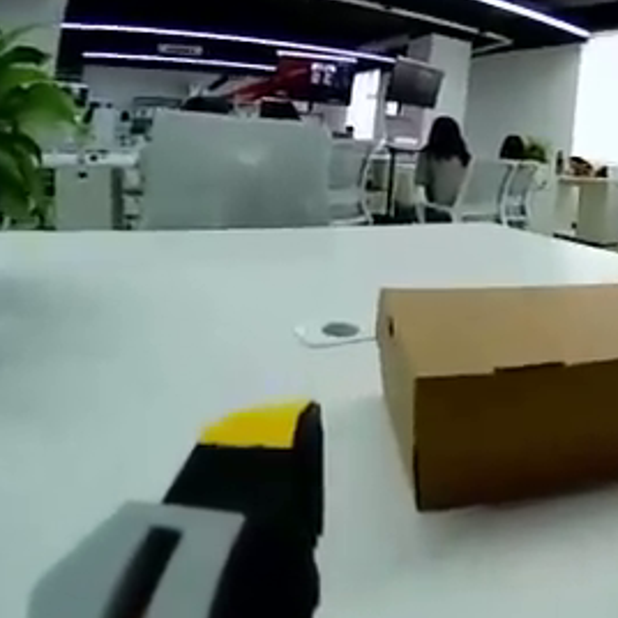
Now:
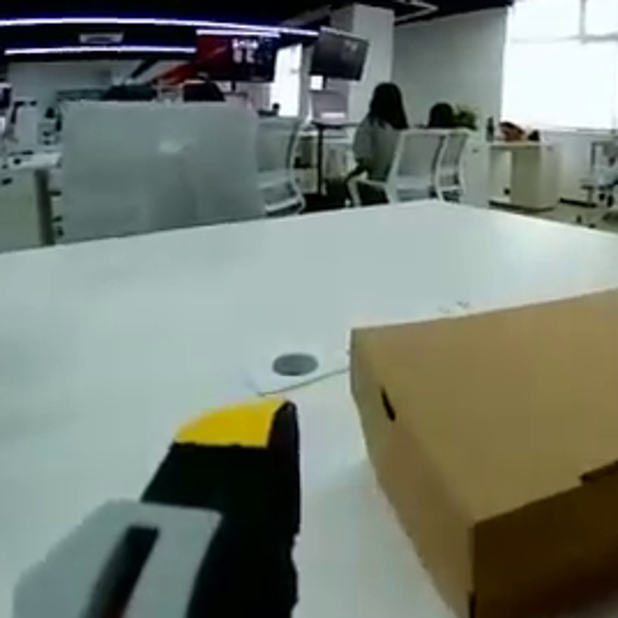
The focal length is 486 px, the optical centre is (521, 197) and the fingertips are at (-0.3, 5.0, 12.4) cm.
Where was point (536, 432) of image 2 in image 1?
[483, 346]
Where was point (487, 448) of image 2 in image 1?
[446, 349]
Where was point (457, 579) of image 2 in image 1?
[412, 443]
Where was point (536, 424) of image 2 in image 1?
[485, 343]
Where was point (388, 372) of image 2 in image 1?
[397, 309]
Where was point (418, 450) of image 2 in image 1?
[402, 349]
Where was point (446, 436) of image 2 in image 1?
[423, 341]
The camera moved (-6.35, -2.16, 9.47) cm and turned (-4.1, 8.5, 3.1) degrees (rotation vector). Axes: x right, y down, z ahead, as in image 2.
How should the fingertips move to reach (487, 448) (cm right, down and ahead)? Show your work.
In image 1: (446, 349)
Lens distortion: too large to triangulate
Depth ≈ 15.7 cm
Right of the camera ≈ -1.2 cm
Down from the camera ≈ 9.0 cm
From the fingertips = (right, down, depth) - fingertips = (-1.2, 9.0, 15.7) - (-0.3, 5.0, 12.4) = (-0.9, 4.0, 3.3) cm
Between the fingers? no
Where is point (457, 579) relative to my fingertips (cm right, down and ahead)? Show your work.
In image 1: (412, 443)
Lens distortion: too large to triangulate
Depth ≈ 13.9 cm
Right of the camera ≈ -2.4 cm
Down from the camera ≈ 14.3 cm
From the fingertips = (right, down, depth) - fingertips = (-2.4, 14.3, 13.9) - (-0.3, 5.0, 12.4) = (-2.1, 9.3, 1.5) cm
Between the fingers? no
